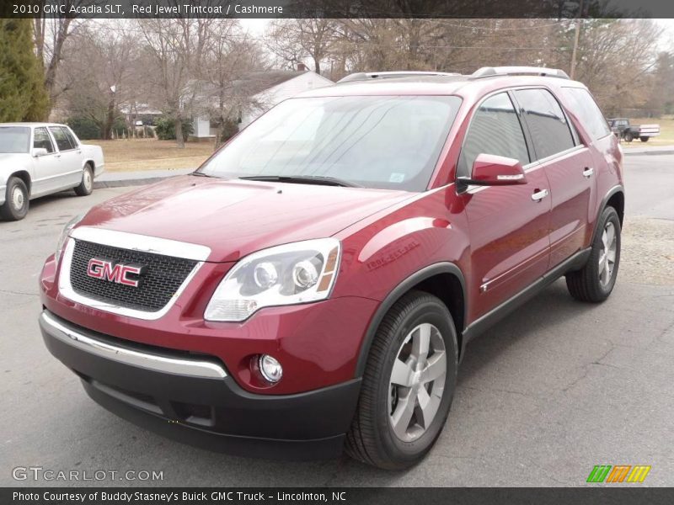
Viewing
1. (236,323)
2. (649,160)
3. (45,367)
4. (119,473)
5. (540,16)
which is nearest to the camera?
(236,323)

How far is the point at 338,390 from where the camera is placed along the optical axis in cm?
240

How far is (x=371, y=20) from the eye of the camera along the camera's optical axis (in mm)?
37094

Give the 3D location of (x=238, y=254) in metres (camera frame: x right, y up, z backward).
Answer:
(-0.39, -0.01, -2.42)

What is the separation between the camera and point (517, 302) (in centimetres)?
387

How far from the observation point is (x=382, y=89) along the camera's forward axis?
392 cm

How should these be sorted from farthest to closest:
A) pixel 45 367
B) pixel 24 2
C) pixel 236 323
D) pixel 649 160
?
pixel 649 160
pixel 24 2
pixel 45 367
pixel 236 323

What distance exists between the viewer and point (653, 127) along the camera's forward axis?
43.9m

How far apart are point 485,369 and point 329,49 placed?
123ft

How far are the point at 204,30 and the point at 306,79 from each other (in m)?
16.8

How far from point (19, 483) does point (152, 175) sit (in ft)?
48.9

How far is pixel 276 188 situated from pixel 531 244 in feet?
5.51

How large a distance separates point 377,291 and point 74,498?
5.34 feet

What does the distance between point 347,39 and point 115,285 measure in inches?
1498

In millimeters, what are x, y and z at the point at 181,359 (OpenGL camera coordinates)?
(-597, -413, -2361)

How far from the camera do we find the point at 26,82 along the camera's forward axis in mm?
18969

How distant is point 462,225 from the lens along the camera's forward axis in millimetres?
3148

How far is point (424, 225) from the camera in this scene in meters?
2.88

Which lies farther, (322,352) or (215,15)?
(215,15)

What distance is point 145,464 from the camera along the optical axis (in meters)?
2.94

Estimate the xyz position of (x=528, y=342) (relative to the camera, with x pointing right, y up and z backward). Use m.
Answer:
(1.40, -0.66, -4.50)

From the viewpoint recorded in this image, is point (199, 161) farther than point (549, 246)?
Yes

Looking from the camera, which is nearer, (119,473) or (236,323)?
(236,323)
